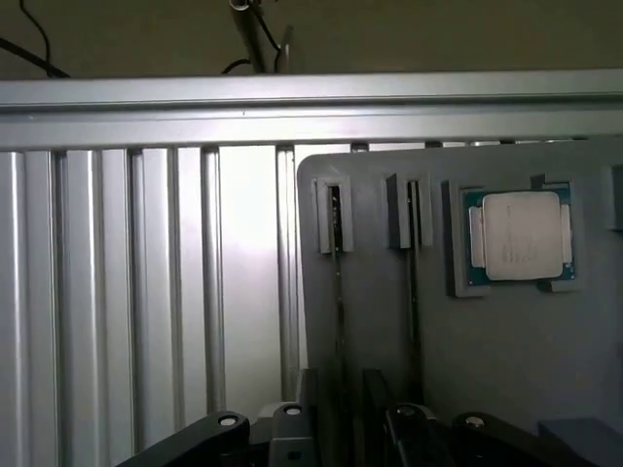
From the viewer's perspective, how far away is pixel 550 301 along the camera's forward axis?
0.195 m

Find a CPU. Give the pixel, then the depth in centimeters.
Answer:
[521, 233], 18.2 centimeters

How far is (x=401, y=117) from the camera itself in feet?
0.674

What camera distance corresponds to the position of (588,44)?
1096 millimetres

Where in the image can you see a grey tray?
(506, 369)

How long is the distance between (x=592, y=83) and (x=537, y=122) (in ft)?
0.118

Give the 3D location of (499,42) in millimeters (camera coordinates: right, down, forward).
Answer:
(547, -567, 1097)

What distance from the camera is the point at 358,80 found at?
20.4 centimetres

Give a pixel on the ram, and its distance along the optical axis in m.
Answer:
(338, 254), 0.185 m

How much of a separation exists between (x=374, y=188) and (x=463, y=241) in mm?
51

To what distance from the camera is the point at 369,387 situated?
0.397 ft

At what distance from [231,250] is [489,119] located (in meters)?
0.156

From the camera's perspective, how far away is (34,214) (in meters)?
0.204

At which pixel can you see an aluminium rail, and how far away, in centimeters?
(311,108), 20.7 centimeters

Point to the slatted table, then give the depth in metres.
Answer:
(147, 293), 0.206 metres

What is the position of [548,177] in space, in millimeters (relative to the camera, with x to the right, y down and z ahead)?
(118, -30, 188)

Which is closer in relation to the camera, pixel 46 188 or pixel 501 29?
pixel 46 188

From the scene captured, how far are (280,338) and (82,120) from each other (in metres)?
0.161

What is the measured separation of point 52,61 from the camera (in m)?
1.078

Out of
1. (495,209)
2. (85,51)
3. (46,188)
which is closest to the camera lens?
(495,209)

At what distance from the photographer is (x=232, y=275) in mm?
206

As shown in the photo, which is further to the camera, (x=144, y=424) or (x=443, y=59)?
(x=443, y=59)
